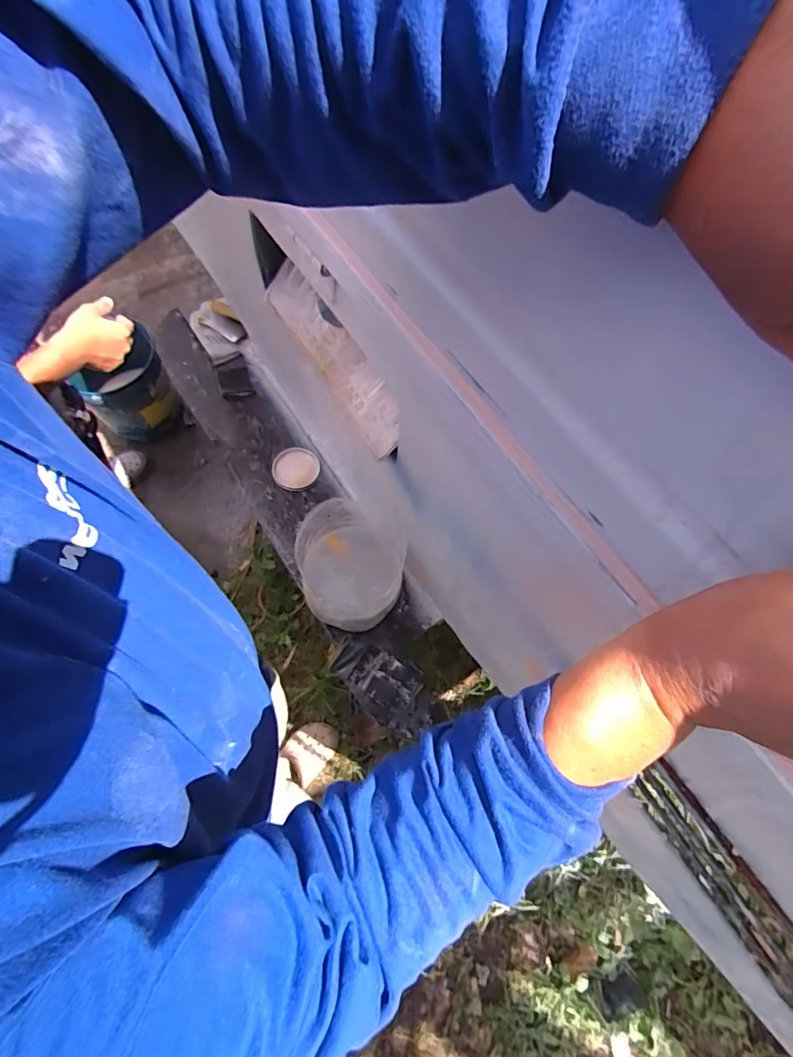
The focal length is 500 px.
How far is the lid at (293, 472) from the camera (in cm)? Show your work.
Edge pixels: (271, 469), (321, 469)
True size: about 10.2 cm
Size in the image = 321 - 271 = 50 px
Distance = focal length * true size / size in the image = 500 * 10.2 / 50 = 102.0 cm
